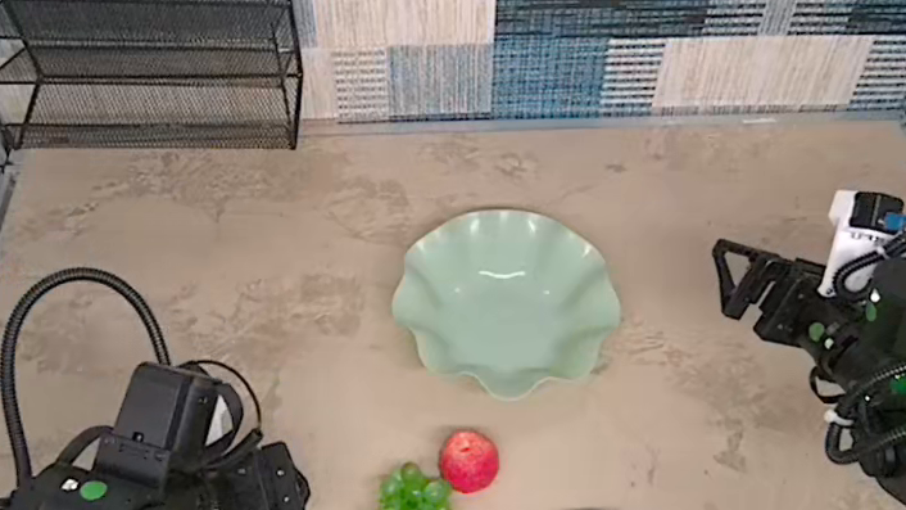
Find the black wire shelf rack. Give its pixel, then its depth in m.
(98, 4), 1.129 m
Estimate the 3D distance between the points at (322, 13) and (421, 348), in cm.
43.4
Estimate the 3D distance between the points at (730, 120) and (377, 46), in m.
0.467
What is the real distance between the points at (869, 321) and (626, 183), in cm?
48.5
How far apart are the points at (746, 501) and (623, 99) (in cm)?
54.3
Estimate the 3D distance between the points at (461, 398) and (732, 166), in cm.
48.3
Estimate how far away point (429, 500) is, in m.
0.882
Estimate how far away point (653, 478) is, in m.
0.938
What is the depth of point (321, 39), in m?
1.173
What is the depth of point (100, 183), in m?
1.185
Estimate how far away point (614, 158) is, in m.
1.200
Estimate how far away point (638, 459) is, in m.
0.943
